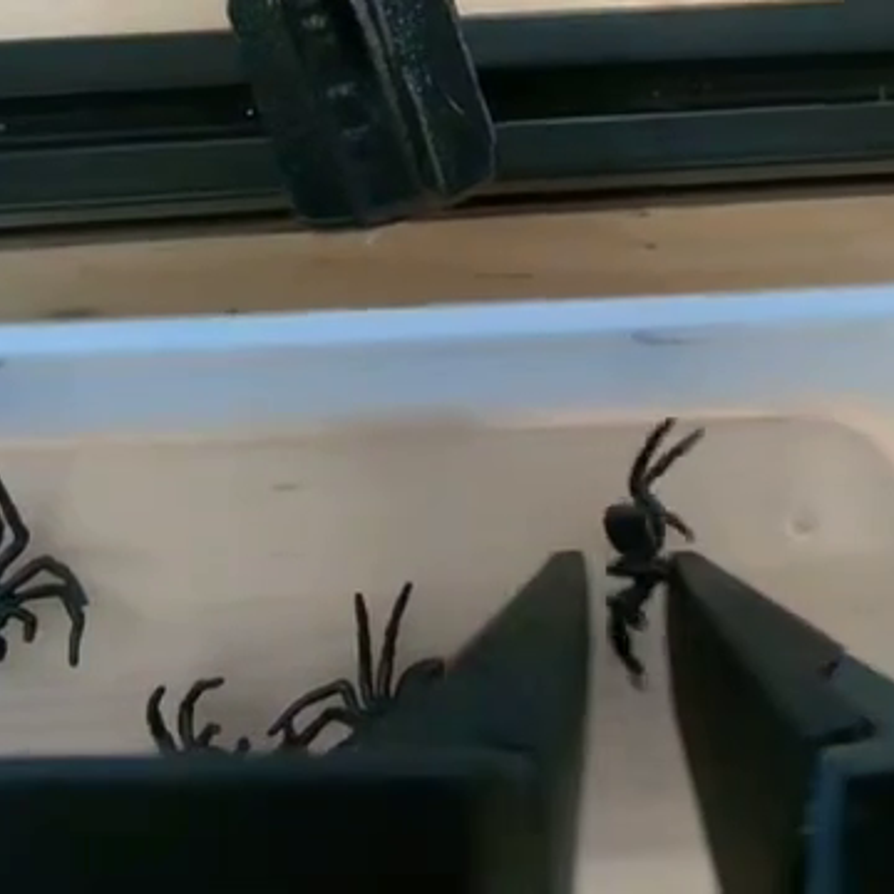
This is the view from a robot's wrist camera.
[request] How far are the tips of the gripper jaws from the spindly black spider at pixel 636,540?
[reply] 0.3 inches.
